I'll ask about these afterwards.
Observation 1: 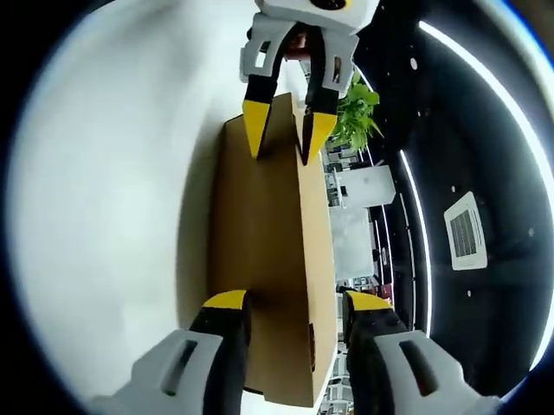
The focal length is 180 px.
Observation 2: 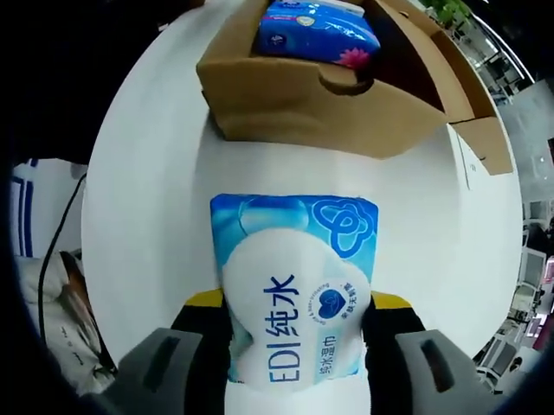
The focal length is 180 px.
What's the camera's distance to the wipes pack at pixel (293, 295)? Estimated at 6.9 cm.
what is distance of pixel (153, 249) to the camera It's about 13.8 cm away.
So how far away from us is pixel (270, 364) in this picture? I'd say 6.6 cm.
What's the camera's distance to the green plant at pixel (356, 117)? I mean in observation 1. Approximately 58.3 cm.
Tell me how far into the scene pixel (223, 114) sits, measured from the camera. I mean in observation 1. About 20.6 cm from the camera.
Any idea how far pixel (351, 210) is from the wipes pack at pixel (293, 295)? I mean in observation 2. Around 5.6 cm, point to point.
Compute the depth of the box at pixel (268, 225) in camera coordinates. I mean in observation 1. I'd say 13.0 cm.
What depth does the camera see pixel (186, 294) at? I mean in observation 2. Looks like 13.8 cm.
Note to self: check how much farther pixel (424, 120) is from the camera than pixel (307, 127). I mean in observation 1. by 223.5 cm
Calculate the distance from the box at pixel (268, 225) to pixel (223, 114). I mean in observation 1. approx 17.4 cm
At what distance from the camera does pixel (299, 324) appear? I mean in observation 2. The camera is 7.0 cm from pixel (299, 324).
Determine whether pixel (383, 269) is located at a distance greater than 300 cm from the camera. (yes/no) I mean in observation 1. yes
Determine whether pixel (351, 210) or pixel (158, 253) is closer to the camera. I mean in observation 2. Should be pixel (351, 210).
